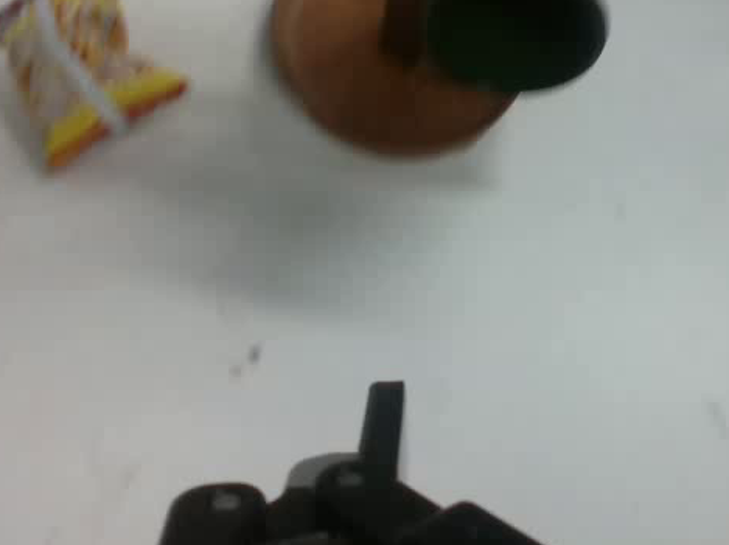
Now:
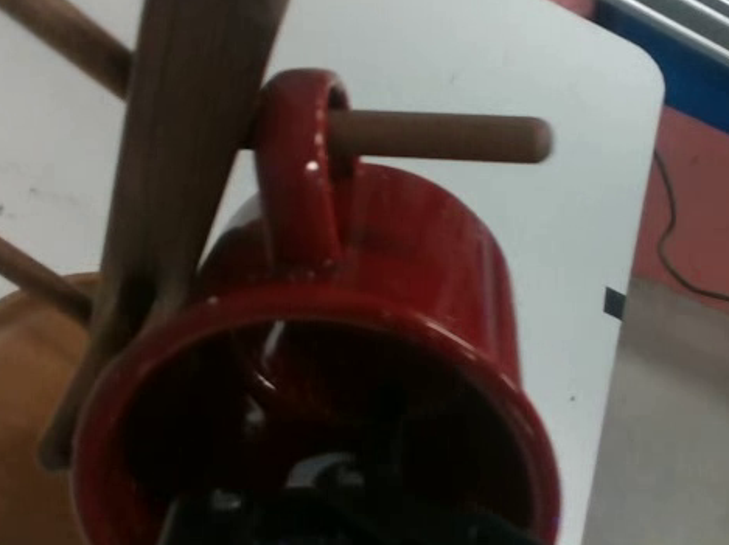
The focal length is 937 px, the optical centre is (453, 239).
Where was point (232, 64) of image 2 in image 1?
out of view
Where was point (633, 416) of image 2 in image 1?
out of view
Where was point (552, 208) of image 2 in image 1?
out of view
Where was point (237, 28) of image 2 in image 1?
out of view
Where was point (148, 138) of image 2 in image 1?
out of view
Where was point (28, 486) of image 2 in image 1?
[357, 78]
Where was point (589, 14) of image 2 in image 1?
out of view
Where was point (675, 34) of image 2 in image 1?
out of view
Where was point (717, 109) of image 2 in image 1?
out of view
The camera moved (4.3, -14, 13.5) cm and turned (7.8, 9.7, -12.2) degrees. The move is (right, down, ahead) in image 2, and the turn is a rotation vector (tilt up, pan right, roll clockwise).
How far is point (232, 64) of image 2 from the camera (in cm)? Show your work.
Match in image 1: out of view, so can't triangulate
Depth by eye ~ 17.2 cm
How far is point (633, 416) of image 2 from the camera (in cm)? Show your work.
Match in image 1: out of view, so can't triangulate
Depth by eye ~ 120.4 cm
